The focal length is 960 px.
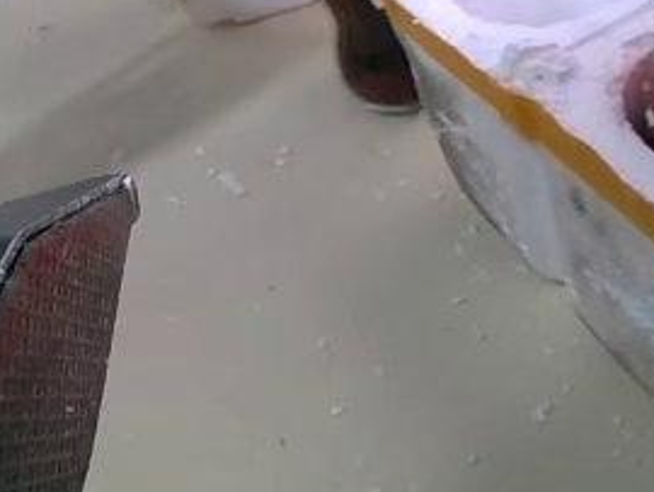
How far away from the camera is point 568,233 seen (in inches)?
11.33

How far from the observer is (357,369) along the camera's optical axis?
13.48 inches

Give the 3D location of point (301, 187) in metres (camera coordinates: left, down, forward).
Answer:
(0.011, -0.026, 0.414)

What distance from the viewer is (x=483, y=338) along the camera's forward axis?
13.31 inches

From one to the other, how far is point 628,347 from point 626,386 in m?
0.022

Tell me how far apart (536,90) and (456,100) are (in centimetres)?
5.5

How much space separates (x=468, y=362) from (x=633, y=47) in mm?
123

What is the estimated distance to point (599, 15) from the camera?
0.900 ft

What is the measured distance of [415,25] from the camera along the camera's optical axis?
0.307 meters

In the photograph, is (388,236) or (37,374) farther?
(388,236)

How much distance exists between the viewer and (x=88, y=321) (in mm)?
88

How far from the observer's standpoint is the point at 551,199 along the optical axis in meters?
0.287

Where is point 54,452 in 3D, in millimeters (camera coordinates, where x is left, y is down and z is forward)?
(22, 16, 78)

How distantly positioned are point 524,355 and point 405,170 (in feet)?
0.356

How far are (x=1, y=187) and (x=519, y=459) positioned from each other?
289mm

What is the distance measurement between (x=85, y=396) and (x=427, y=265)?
11.26 inches

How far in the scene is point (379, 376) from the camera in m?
0.338

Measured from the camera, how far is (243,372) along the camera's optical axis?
354 millimetres

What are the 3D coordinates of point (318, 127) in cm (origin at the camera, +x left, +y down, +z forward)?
(0.4, -5.5, 44.0)
